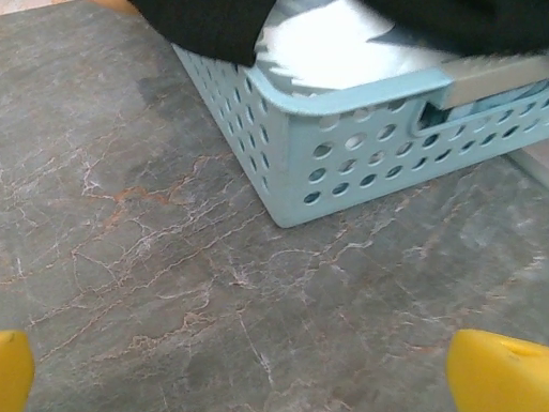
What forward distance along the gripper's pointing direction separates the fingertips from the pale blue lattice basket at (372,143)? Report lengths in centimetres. 9.3
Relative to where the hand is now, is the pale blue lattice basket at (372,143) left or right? right
